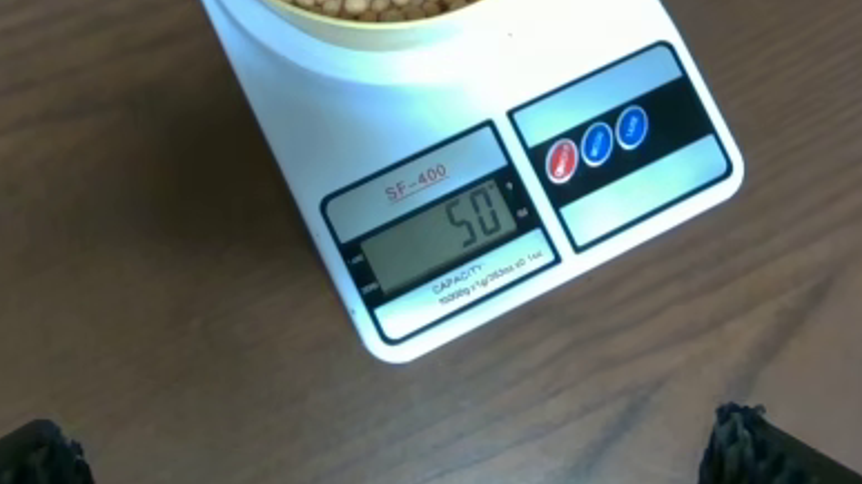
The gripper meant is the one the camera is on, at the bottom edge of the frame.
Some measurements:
remaining fingertip advance to the white scale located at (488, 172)?

0.161 metres.

The display is how far from the camera?

0.249 metres.

how far is the white scale off the gripper centerline, left or right?

Right by 0.032 metres.

The gripper must shift which way to line up with the display, left or right?

Right.

